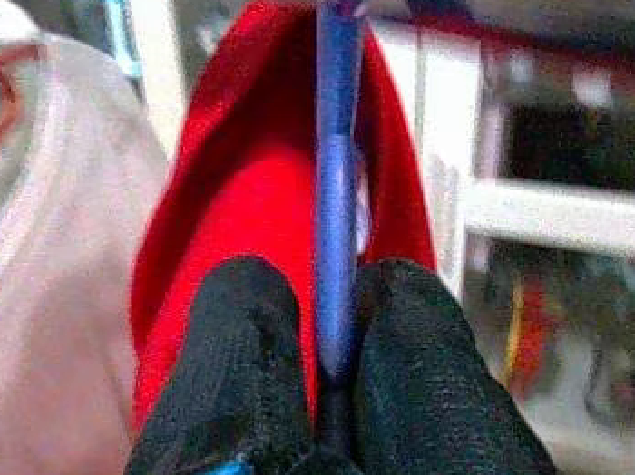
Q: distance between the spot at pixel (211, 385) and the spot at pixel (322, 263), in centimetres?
2.5 centimetres
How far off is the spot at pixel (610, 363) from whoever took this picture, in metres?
0.920 metres
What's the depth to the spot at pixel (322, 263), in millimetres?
88 millimetres
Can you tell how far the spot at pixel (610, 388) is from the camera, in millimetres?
935 millimetres
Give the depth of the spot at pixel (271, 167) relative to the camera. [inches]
5.3 inches
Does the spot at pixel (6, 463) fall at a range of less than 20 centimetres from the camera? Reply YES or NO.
NO
